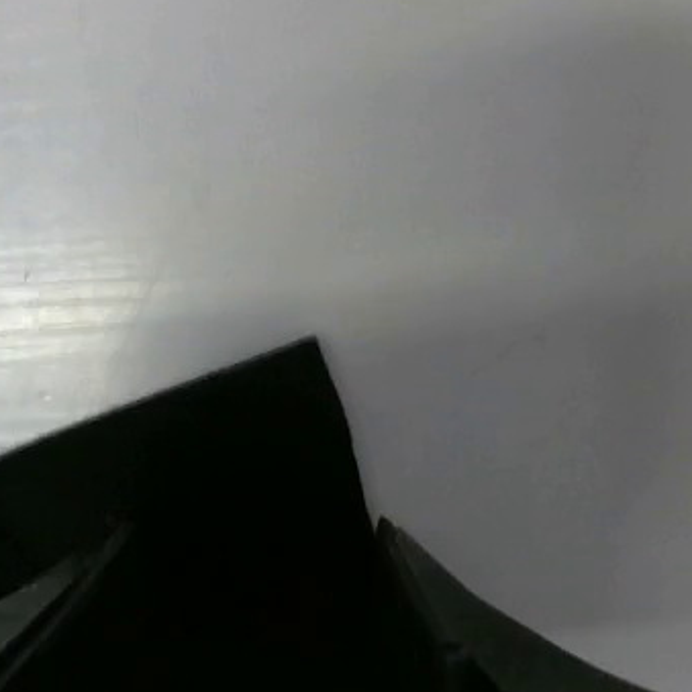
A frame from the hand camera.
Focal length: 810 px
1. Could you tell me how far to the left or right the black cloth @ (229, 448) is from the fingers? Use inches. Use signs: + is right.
-0.2
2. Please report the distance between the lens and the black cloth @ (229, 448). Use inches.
5.7
